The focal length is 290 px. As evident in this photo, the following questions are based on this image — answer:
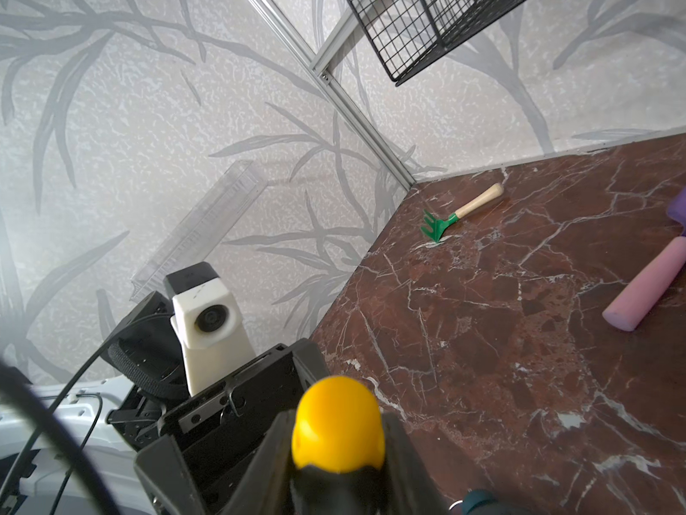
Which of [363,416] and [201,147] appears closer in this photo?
[363,416]

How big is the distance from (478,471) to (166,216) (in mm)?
724

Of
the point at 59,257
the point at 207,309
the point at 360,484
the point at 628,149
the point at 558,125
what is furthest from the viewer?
the point at 59,257

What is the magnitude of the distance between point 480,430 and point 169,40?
89.0 cm

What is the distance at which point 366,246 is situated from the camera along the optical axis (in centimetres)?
87.3

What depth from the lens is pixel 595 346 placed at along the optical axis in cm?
30.7

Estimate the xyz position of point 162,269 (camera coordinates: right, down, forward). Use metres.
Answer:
(-0.426, 0.027, 0.668)

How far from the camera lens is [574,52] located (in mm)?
413

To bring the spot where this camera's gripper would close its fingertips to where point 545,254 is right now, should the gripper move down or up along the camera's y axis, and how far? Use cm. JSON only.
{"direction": "up", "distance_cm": 5.5}

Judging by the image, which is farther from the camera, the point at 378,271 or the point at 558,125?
the point at 378,271

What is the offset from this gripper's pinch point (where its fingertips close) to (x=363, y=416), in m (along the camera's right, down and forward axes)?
(0.007, -0.015, -0.025)

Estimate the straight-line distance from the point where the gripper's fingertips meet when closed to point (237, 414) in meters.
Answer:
0.134

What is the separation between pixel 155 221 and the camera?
0.654m

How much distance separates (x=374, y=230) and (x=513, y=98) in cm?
45.5

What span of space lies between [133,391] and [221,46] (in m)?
0.709

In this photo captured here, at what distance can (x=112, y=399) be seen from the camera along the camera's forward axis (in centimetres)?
28.9

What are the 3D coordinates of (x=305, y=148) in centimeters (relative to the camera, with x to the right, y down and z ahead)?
(-10.0, -27.1, 77.3)

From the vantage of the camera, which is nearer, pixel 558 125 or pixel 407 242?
pixel 558 125

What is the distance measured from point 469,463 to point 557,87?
0.515 meters

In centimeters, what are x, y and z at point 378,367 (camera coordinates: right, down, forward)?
(6.2, 18.0, 51.0)

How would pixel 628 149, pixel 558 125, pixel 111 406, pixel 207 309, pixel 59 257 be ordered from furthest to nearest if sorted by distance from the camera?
pixel 59 257 → pixel 558 125 → pixel 628 149 → pixel 111 406 → pixel 207 309

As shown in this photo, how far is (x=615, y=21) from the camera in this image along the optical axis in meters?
0.366

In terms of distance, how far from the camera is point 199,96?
667mm

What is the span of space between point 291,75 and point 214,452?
30.88 inches

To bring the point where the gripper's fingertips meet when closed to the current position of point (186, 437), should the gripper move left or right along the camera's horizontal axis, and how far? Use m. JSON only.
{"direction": "left", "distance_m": 0.101}

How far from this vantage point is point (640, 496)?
9.06 inches

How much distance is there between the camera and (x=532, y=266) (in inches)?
16.27
